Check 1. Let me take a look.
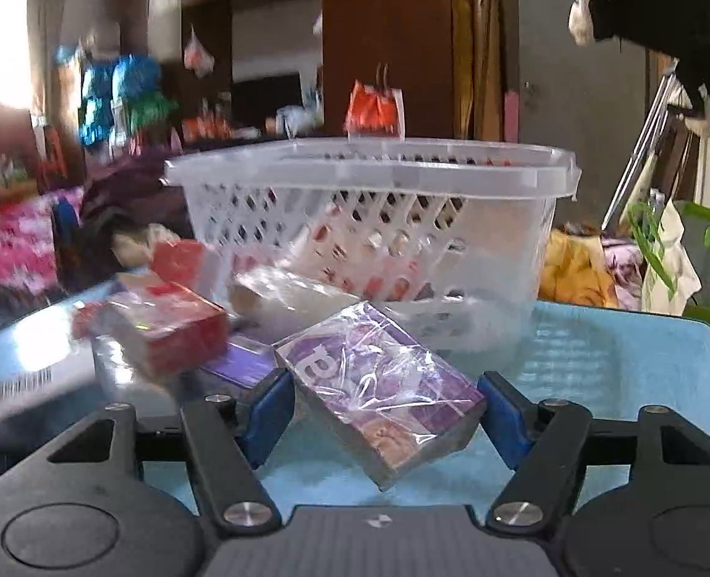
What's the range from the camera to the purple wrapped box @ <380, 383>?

131 millimetres

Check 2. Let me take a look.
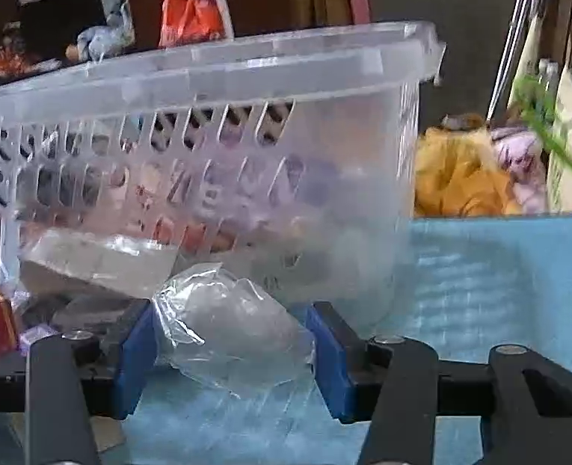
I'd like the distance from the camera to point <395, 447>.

68 millimetres

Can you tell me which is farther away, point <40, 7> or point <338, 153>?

point <40, 7>

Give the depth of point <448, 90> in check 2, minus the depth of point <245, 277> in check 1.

2310 millimetres

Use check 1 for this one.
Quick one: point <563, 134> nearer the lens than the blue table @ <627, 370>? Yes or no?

no

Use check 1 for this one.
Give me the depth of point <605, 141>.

2286 millimetres

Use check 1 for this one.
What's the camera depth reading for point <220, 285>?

318 millimetres

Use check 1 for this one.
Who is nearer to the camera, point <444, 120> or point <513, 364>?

point <513, 364>

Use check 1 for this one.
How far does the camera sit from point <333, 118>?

2571 millimetres

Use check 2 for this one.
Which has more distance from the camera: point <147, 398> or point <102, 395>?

point <147, 398>

